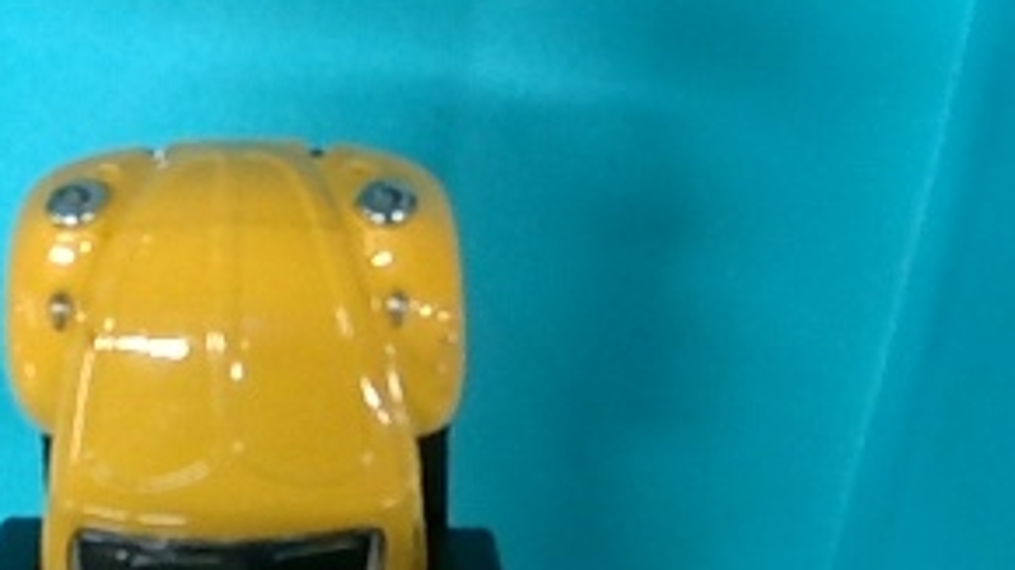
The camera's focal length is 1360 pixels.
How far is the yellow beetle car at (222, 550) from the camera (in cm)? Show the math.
Actual size ≈ 4.0 cm
Edges: (40, 550), (439, 550)
Size in pixels = 439 − 40 = 399 px
Distance from the camera = focal length × actual size ÷ size in pixels = 1360 × 4.0 ÷ 399 = 13.6 cm
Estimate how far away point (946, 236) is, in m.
0.261
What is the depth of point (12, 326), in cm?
14.6
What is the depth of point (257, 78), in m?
0.261
